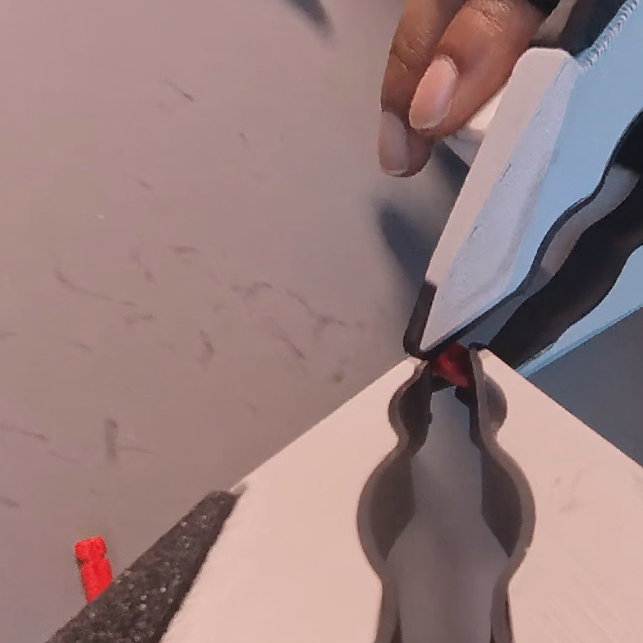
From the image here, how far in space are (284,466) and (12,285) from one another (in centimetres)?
6.4

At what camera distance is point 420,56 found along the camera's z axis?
16.4cm

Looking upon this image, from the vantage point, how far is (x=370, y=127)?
203 mm

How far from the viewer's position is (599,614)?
0.221ft

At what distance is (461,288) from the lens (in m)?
0.139

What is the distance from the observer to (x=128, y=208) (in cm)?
15.2

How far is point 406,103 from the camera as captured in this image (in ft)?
0.559

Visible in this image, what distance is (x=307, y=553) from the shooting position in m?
0.084

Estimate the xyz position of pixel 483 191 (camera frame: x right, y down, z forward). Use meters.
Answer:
(0.034, -0.025, 0.135)

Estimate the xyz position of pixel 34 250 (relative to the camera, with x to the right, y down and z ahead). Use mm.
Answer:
(-50, -11, 139)

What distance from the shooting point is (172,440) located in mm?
140

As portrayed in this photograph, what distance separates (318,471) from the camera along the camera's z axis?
3.94 inches

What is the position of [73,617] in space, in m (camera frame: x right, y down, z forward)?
(-0.041, 0.052, 0.119)
